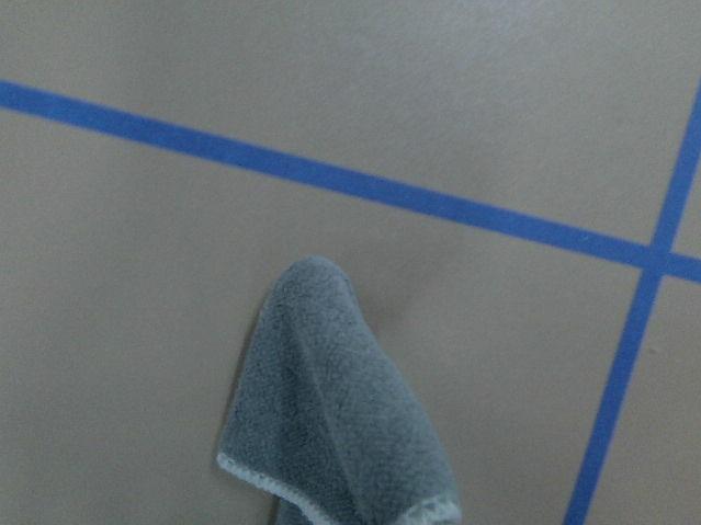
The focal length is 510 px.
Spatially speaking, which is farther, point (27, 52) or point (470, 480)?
point (470, 480)

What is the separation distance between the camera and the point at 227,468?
0.204 metres

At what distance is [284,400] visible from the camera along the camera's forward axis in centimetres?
19.3

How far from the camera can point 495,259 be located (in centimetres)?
21.2

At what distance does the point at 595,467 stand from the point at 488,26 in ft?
0.638

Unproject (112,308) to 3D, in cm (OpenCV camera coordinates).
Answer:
(-9.6, 1.9, 20.5)

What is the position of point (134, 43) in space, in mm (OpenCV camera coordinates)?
(-83, -84, 194)

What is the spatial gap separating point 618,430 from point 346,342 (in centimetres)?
13.7

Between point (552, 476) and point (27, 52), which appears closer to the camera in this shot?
point (27, 52)

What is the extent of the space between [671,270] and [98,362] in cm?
24.4

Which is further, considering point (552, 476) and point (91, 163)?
point (552, 476)

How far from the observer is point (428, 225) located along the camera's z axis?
0.685 ft

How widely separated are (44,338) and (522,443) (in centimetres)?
20.5

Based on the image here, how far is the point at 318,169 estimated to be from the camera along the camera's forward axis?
0.668 ft

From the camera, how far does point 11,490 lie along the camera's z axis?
210 millimetres

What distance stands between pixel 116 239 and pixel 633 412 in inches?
9.11

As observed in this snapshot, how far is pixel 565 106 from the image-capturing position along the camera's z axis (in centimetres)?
20.7

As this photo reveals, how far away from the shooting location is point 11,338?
203mm

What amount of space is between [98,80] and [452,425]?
0.658ft

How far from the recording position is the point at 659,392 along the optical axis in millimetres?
223

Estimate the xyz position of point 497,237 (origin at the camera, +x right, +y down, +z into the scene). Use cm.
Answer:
(6.1, -1.1, 21.1)
